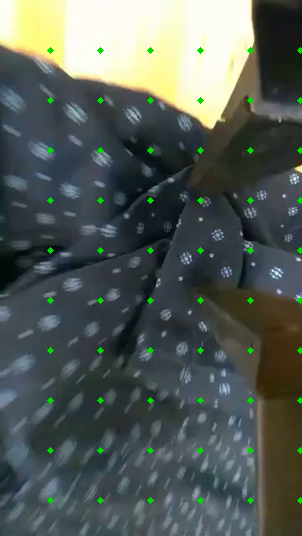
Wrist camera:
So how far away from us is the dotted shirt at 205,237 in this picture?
11.0 cm
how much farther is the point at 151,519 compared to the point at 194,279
4.6 cm
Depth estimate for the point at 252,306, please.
7.6 cm
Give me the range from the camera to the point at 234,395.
13.8 cm
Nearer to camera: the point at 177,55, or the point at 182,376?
the point at 177,55
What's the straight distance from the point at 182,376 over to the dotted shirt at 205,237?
6.7 cm
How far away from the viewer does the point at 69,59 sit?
10.0 cm
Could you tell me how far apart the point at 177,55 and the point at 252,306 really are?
10.1 cm
